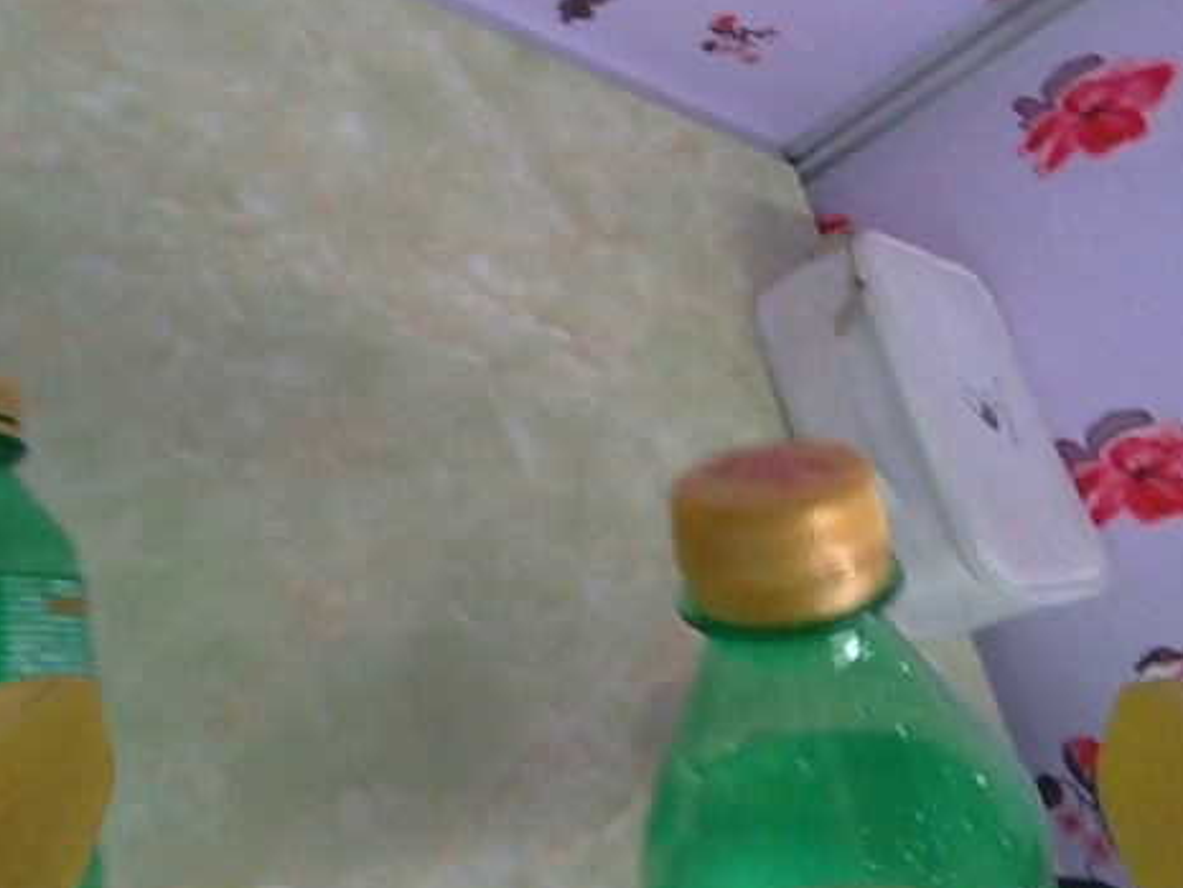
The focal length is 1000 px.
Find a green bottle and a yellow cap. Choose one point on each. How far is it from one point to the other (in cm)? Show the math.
Green bottle: pixel (840, 820), depth ≈ 13.3 cm
Yellow cap: pixel (779, 522), depth ≈ 13.3 cm
Gap in the image plane ≈ 4.1 cm
Depth gap = 13.3 - 13.3 = 0.0 cm
Straight-line distance = sqrt(gap in the image plane^2 + depth gap^2) = sqrt(4.1^2 + 0.0^2) = 4.1 cm
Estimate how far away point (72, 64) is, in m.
0.398
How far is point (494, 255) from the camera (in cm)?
53.0
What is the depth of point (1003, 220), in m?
0.802
